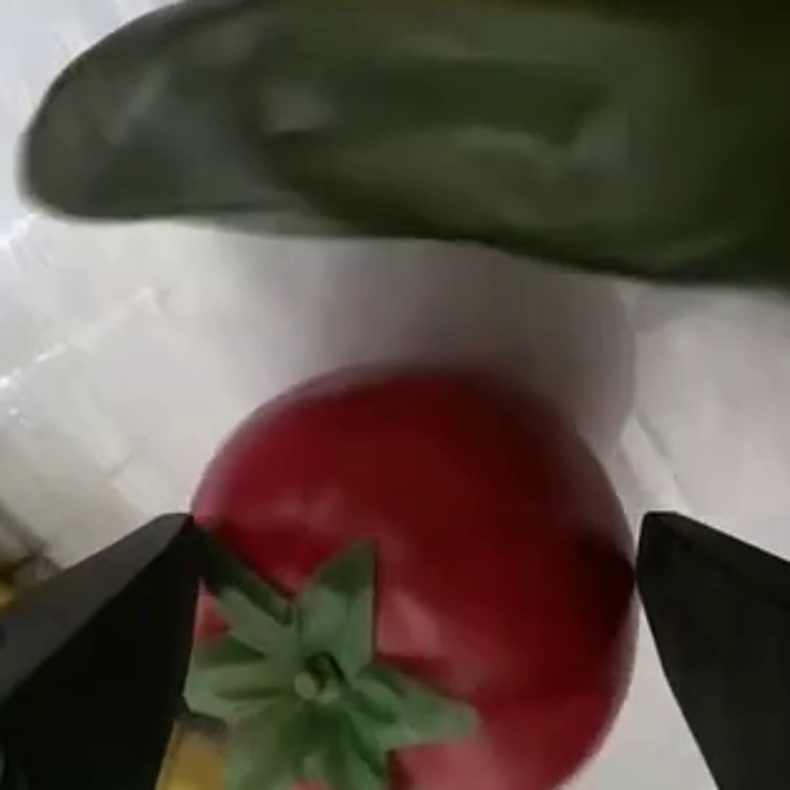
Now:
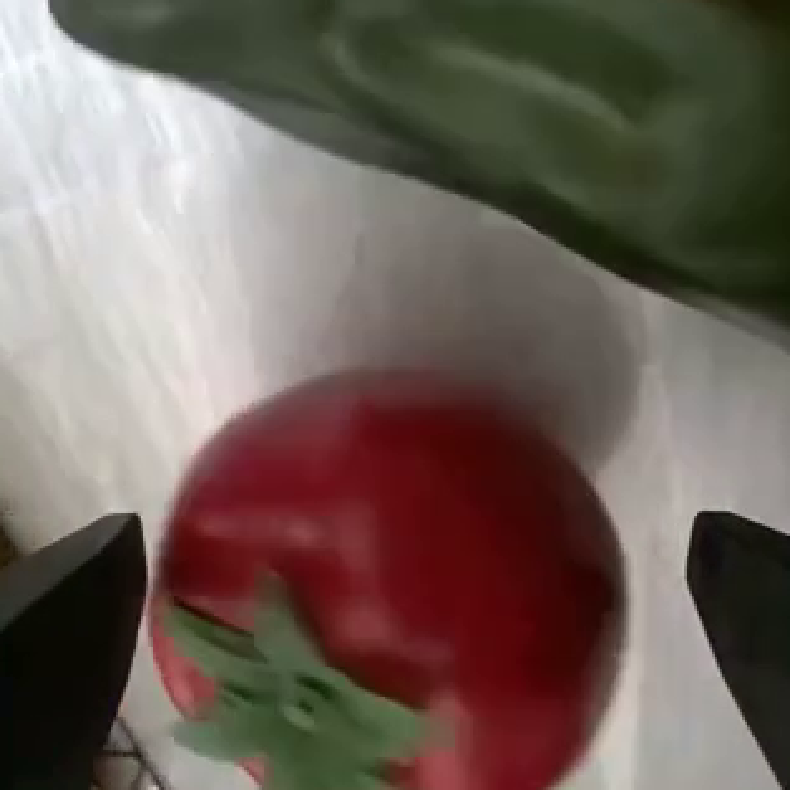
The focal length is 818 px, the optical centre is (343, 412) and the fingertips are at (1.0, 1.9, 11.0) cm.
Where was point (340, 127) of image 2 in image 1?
[307, 217]
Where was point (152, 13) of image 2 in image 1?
[109, 166]
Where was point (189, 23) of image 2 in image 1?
[146, 163]
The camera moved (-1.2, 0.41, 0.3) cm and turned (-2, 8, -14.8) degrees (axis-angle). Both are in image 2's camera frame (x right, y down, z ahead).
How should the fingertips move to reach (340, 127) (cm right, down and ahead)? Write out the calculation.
In image 1: (307, 217)
Lens distortion: small
With the camera's turn undone = (307, 217) rotated by (2, -8, 14.8) degrees = (248, 167)
Shift in x = 248 − 340 = -92 px
Pixels from centre = 248 − 343 = -95 px
Depth = (focal length × move right − pixels from centre × move ahead) ÷ shift = (818 × (-1.2) − (-95) × 0.3) ÷ (-92) = (-981.6 − (-28.5)) ÷ (-92) = -953.1 ÷ (-92) = 10.4 cm
Right of the camera = (x − centre x) × depth ÷ focal length = (340 − 343) × 10.4 ÷ 818 = 0.0 cm
Down from the camera = (y − centre y) × depth ÷ focal length = (127 − 412) × 10.4 ÷ 818 = -3.6 cm
Offset = (right, down, depth) − fingertips = (0.0, -3.6, 10.4) − (1.0, 1.9, 11.0) = (-1.0, -5.5, -0.6) cm
Would the fingertips close on that exact spot? no
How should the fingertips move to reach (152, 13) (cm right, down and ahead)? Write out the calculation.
In image 1: (109, 166)
Lens distortion: small
With the camera's turn undone = (109, 166) rotated by (2, -8, 14.8) degrees = (57, 52)
Shift in x = 57 − 152 = -95 px
Pixels from centre = 57 − 343 = -286 px
Depth = (focal length × move right − pixels from centre × move ahead) ÷ shift = (818 × (-1.2) − (-286) × 0.3) ÷ (-95) = (-981.6 − (-85.8)) ÷ (-95) = -895.8 ÷ (-95) = 9.4 cm
Right of the camera = (x − centre x) × depth ÷ focal length = (152 − 343) × 9.4 ÷ 818 = -2.2 cm
Down from the camera = (y − centre y) × depth ÷ focal length = (13 − 412) × 9.4 ÷ 818 = -4.6 cm
Offset = (right, down, depth) − fingertips = (-2.2, -4.6, 9.4) − (1.0, 1.9, 11.0) = (-3.2, -6.5, -1.6) cm
Would the fingertips close on that exact spot? no
